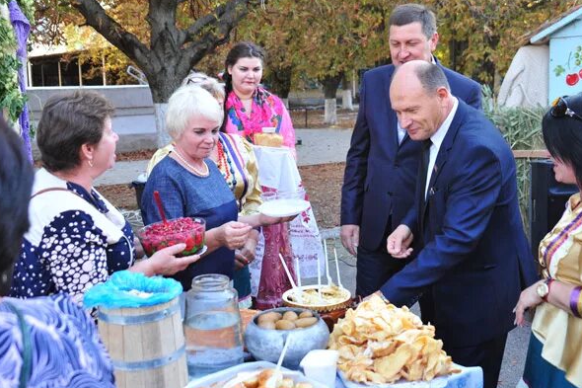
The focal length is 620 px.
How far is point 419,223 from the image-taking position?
2932mm

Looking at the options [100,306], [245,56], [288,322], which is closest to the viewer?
[100,306]

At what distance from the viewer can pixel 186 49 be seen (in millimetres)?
8100

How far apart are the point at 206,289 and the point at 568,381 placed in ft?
4.70

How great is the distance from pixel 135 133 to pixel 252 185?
43.6ft

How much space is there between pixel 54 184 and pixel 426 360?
141 centimetres

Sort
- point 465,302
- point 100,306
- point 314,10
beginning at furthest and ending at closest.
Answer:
point 314,10 → point 465,302 → point 100,306

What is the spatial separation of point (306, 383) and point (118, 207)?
859 cm

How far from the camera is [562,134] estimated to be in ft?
7.65

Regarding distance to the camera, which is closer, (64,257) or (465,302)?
(64,257)

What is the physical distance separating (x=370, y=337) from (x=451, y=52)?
14004 millimetres

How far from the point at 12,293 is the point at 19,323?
1161 millimetres

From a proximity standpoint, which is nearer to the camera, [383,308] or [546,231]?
[383,308]

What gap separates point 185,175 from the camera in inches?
120

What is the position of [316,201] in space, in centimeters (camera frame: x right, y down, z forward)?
(43, 13, 1043)

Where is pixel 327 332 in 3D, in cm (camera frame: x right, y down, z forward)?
(12, 46, 205)

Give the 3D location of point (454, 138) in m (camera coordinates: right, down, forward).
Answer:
(0.70, -0.24, 2.62)

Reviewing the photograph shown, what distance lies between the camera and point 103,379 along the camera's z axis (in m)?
1.15

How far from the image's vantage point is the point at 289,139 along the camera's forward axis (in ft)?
15.1

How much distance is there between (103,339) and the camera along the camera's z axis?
5.79 feet

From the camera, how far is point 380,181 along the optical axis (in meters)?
3.44

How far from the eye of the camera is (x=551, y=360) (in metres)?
2.35

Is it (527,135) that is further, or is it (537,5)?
(537,5)
